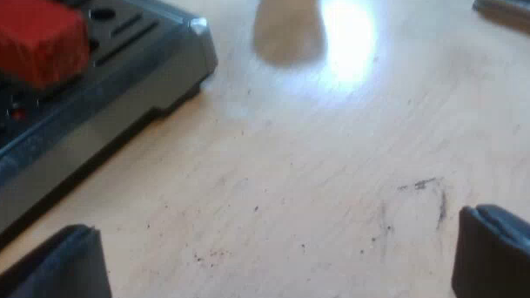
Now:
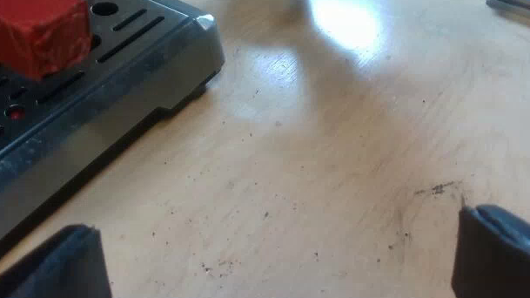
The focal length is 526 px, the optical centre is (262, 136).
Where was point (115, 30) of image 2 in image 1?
[112, 34]
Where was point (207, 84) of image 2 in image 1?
[201, 85]
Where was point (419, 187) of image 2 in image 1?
[403, 183]
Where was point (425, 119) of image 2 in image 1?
[409, 119]
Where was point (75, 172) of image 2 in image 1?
[74, 168]
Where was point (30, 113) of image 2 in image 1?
[31, 113]
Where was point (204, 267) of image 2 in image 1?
[197, 258]
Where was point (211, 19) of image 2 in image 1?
[205, 23]
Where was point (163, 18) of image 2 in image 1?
[158, 22]
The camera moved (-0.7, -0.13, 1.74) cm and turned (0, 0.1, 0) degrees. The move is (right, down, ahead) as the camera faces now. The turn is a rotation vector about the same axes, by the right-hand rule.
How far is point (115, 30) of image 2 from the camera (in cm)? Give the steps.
Same point in image 1: (112, 34)
Lens distortion: small
With the camera's turn undone = (112, 34) rotated by (0, -0.1, 0) degrees = (111, 34)
Disparity in x = 111 - 115 = -4 px, too small to triangulate
Estimated depth ≈ 36.0 cm
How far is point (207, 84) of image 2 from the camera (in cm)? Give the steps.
Same point in image 1: (201, 85)
Lens distortion: small
With the camera's turn undone = (201, 85) rotated by (0, -0.1, 0) degrees = (200, 85)
Disparity in x = 200 - 207 = -7 px, too small to triangulate
Estimated depth ≈ 40.5 cm
